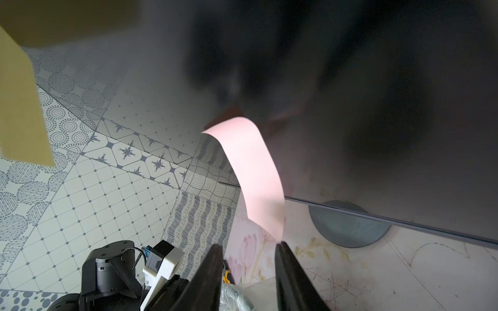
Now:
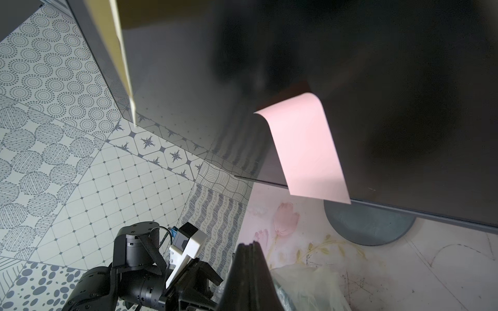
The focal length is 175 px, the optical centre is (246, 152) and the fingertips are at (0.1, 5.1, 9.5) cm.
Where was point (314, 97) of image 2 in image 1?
[249, 121]
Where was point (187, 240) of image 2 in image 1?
[161, 261]
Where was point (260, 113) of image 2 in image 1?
[209, 132]
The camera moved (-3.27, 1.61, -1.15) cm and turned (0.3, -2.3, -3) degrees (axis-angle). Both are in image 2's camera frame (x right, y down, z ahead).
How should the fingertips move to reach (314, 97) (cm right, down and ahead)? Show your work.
In image 1: (249, 121)
Lens distortion: small
With the camera's turn undone = (249, 121) rotated by (-0.3, 2.3, 3) degrees = (258, 122)
Shift in x = 258 − 314 = -56 px
Pixels from centre = 258 − 246 = 12 px
Depth = (focal length × move right − pixels from centre × move ahead) / shift = (175 × (-3.27) − 12 × (-1.15)) / (-56) = (-572.25 − (-13.8)) / (-56) = -558.45 / (-56) = 10.0 cm
Right of the camera ≈ 3.9 cm
Down from the camera ≈ -2.9 cm
From the fingertips = (right, down, depth) − fingertips = (3.9, -2.9, 10.0) − (0.1, 5.1, 9.5) = (3.8, -8.0, 0.5) cm
Between the fingers? no
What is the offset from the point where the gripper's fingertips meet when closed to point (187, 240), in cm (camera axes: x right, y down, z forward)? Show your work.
In image 1: (161, 261)
Lens distortion: small
With the camera's turn undone = (161, 261) rotated by (-0.3, 2.3, 3) degrees = (164, 256)
Shift in x = 164 − 187 = -23 px
Pixels from centre = 164 − 246 = -82 px
Depth = (focal length × move right − pixels from centre × move ahead) / shift = (175 × (-3.27) − (-82) × (-1.15)) / (-23) = (-572.25 − 94.3) / (-23) = -666.55 / (-23) = 29.0 cm
Right of the camera ≈ -9.8 cm
Down from the camera ≈ 13.7 cm
From the fingertips = (right, down, depth) − fingertips = (-9.8, 13.7, 29.0) − (0.1, 5.1, 9.5) = (-9.9, 8.6, 19.5) cm
Between the fingers? no
